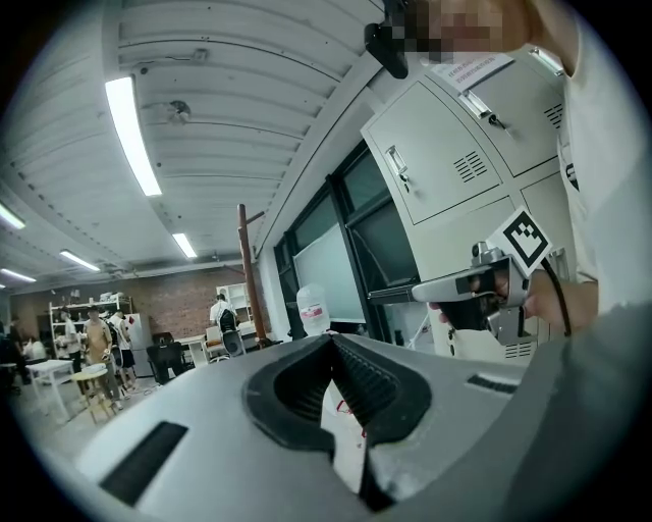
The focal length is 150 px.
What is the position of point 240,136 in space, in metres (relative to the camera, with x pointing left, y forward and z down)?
(0.907, 1.223, -1.285)

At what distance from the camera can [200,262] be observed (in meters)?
3.567

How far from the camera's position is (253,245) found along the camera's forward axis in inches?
168.10

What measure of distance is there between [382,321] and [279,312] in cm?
276.0

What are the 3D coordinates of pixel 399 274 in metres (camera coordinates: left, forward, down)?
(-0.673, 1.365, 0.146)

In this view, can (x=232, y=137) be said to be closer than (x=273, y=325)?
Yes

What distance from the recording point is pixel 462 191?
30.7 centimetres

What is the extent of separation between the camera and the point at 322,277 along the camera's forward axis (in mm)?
2369

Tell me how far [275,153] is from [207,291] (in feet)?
13.357

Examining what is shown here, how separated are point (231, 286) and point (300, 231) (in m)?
2.709

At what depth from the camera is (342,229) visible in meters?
1.702

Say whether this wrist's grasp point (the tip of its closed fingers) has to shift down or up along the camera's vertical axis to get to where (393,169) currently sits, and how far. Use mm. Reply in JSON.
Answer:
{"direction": "up", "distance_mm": 357}

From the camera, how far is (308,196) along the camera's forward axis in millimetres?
2217

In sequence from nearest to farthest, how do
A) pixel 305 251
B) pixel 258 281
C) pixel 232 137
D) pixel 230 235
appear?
pixel 232 137, pixel 305 251, pixel 230 235, pixel 258 281

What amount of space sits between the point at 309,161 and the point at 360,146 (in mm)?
611

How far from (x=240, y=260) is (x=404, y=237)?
14.625 ft

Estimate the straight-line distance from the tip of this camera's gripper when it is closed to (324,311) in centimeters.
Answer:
140.7

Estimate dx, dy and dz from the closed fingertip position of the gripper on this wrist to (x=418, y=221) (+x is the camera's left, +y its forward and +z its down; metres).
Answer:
(-0.267, 0.314, -0.168)

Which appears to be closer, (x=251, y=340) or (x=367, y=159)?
(x=367, y=159)

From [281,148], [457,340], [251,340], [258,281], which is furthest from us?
[258,281]

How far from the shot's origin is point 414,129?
1.199ft

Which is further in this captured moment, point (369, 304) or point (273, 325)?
point (273, 325)

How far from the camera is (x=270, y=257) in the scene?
386.7 cm

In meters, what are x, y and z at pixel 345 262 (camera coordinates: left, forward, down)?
(-0.223, 1.912, 0.041)

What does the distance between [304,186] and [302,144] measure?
53.9 cm

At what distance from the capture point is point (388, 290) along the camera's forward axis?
4.382ft

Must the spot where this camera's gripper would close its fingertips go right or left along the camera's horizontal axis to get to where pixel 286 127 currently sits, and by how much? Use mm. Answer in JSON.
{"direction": "left", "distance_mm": 445}
